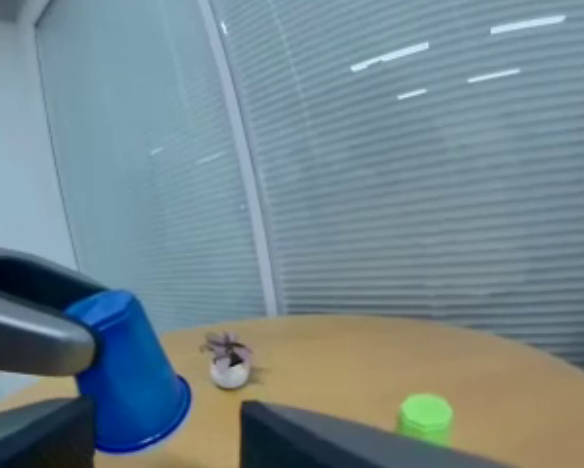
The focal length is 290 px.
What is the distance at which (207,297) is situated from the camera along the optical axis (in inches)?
35.48

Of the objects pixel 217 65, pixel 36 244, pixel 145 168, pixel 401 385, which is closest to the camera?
pixel 401 385

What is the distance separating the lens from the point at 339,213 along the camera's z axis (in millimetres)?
720

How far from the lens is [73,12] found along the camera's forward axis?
3.062ft

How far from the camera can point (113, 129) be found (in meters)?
0.947

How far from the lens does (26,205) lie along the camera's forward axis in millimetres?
1121

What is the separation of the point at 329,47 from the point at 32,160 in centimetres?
158.0

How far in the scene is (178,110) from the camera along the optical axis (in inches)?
32.61

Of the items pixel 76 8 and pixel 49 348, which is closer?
pixel 49 348

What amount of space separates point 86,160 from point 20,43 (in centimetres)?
115.9

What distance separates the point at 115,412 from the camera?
102 mm

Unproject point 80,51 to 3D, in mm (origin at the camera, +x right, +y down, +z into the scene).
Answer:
(-838, -847, 953)

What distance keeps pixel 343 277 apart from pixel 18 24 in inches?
92.07

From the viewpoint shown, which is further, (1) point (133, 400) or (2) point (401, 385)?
(2) point (401, 385)

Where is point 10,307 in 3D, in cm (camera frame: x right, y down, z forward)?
(-11.0, 3.0, 7.9)

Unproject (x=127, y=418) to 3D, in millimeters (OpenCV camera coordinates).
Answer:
(-68, 86, 104)

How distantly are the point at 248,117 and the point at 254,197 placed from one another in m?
0.213

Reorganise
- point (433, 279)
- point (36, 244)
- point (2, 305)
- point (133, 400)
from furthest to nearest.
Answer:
point (36, 244)
point (433, 279)
point (133, 400)
point (2, 305)

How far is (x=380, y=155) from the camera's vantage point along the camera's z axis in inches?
26.17

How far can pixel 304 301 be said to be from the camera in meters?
0.785

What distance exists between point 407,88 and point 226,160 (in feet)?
1.540

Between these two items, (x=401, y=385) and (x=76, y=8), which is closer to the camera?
(x=401, y=385)

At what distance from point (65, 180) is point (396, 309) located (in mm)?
1468
